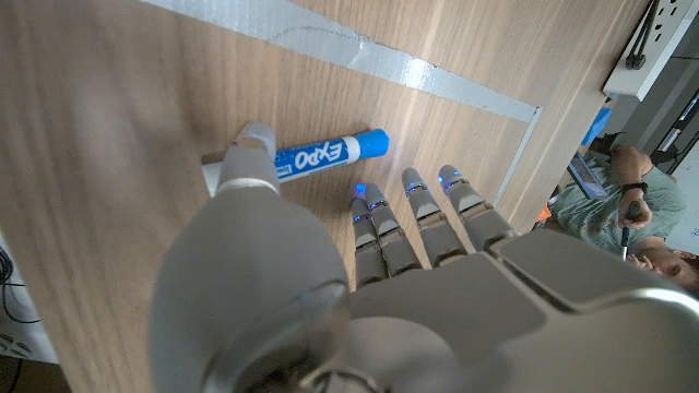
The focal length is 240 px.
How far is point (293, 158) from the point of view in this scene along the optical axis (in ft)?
0.402
